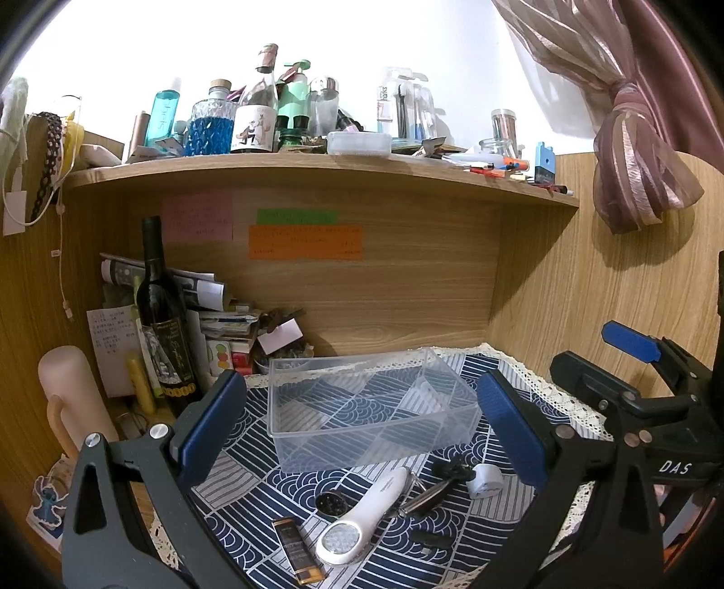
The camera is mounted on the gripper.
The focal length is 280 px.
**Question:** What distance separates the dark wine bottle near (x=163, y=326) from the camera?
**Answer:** Its depth is about 279 mm.

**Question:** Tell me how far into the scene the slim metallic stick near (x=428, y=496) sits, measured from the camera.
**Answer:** I'd say 224 mm.

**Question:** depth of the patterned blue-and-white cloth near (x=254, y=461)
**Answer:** The depth is 269 mm.

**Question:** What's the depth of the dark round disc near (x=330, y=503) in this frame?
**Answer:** I'd say 217 mm.

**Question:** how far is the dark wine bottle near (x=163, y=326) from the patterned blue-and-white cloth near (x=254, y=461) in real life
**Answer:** Around 198 mm, point to point.

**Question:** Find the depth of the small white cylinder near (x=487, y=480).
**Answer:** 225 mm, roughly.

